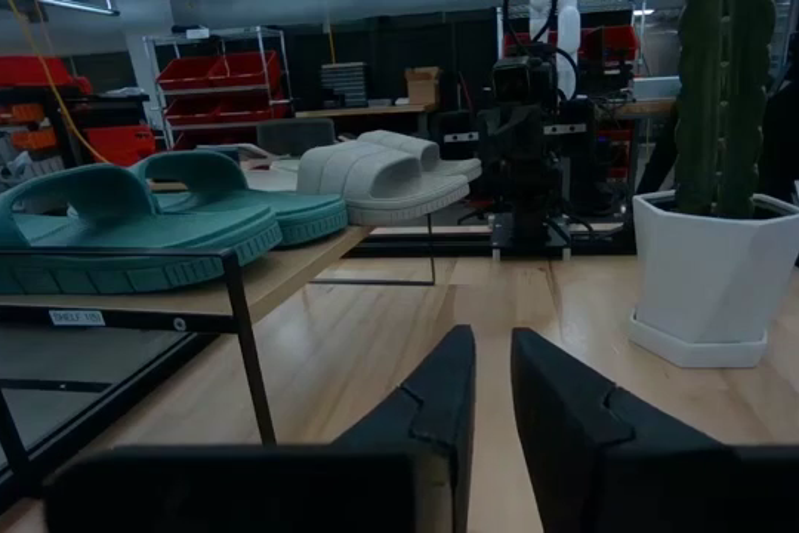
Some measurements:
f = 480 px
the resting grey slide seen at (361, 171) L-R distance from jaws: 93 millimetres left.
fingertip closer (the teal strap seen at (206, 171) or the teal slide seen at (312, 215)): The teal slide.
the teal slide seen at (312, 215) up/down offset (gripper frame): 27 millimetres down.
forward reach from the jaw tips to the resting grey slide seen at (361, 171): 357 millimetres.
